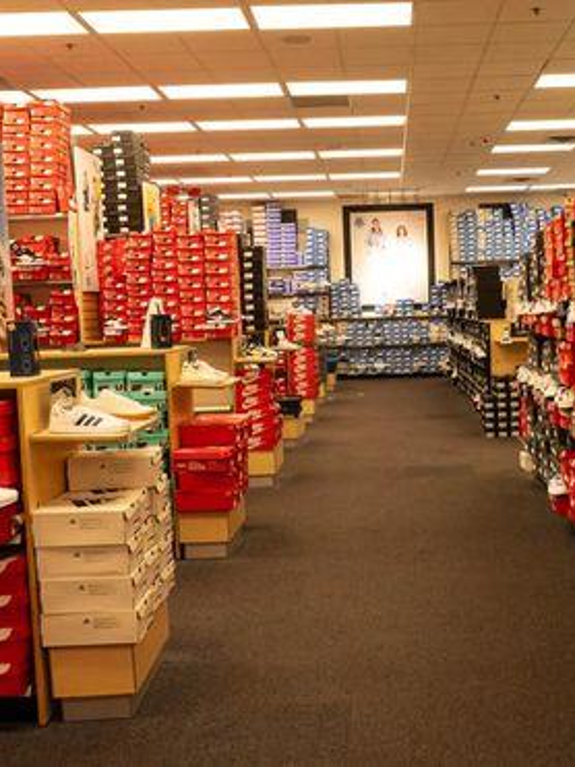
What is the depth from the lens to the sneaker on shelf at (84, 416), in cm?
360.2
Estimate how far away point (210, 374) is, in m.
5.859
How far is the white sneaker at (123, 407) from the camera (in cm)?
402.7
